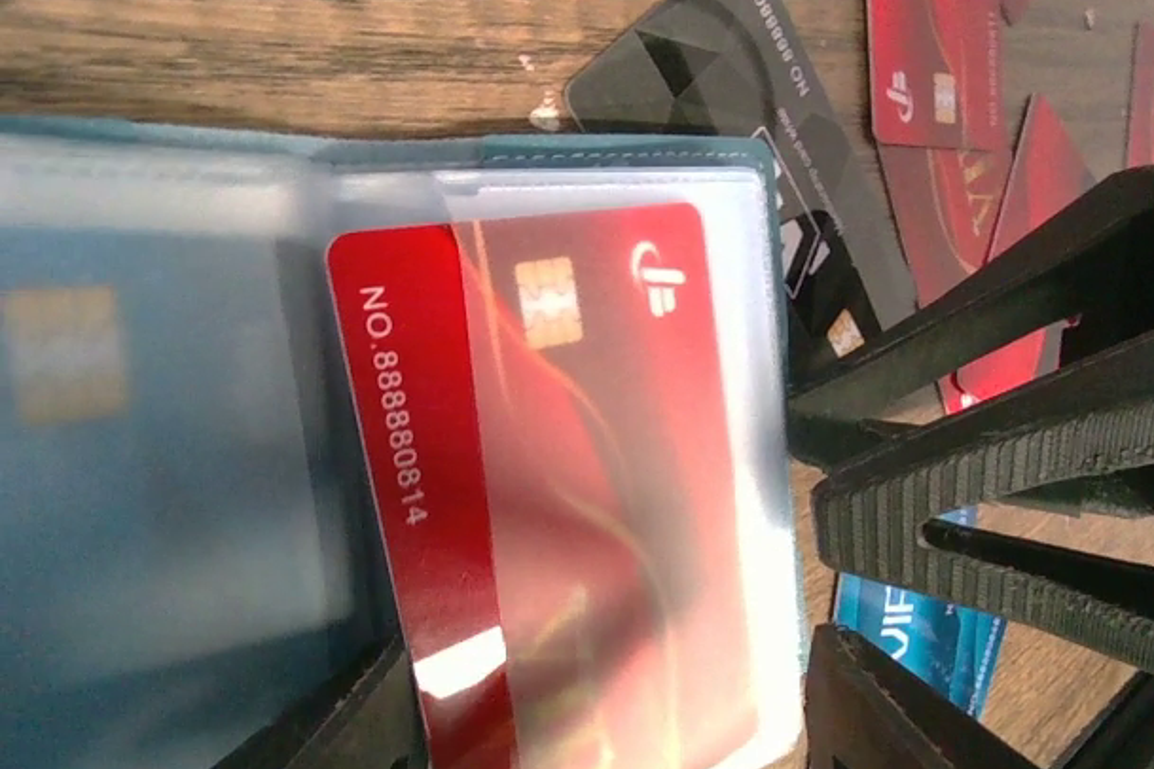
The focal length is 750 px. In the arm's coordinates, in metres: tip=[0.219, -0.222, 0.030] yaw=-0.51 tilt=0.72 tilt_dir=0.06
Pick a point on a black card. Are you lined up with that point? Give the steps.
Black card: pixel (713, 63)
Where the gripper would land if lowered straight down: (568, 647)
Gap right in the picture ~ 0.038 m
Gap up in the picture ~ 0.092 m
Picture right, in the arm's axes = (cos(yaw), sin(yaw)) = (cos(-0.51), sin(-0.51)) = (0.873, -0.488)
Picture up, in the arm's axes = (-sin(yaw), cos(yaw)) = (0.488, 0.873)
Move = gap right * picture right + gap up * picture up = 0.038 * (0.873, -0.488) + 0.092 * (0.488, 0.873) = (0.078, 0.062) m
Goal = tip + move = (0.219, -0.222) + (0.078, 0.062) = (0.297, -0.160) m
Distance to move = sqrt(0.078**2 + 0.062**2) = 0.100 m
Lined up (within 0.02 m)? 0.100 >= 0.02, so no
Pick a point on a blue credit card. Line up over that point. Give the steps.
Blue credit card: pixel (950, 644)
Where the gripper would land if lowered straight down: (568, 647)
Gap right in the picture ~ 0.122 m
Gap up in the picture ~ -0.034 m
Picture right, in the arm's axes = (cos(yaw), sin(yaw)) = (cos(-0.51), sin(-0.51)) = (0.873, -0.488)
Picture up, in the arm's axes = (-sin(yaw), cos(yaw)) = (0.488, 0.873)
Move = gap right * picture right + gap up * picture up = 0.122 * (0.873, -0.488) + (-0.034) * (0.488, 0.873) = (0.090, -0.089) m
Goal = tip + move = (0.219, -0.222) + (0.090, -0.089) = (0.309, -0.311) m
Distance to move = sqrt(0.090**2 + (-0.089)**2) = 0.127 m
Lined up before the move (within 0.02 m)? 0.127 >= 0.02, so no
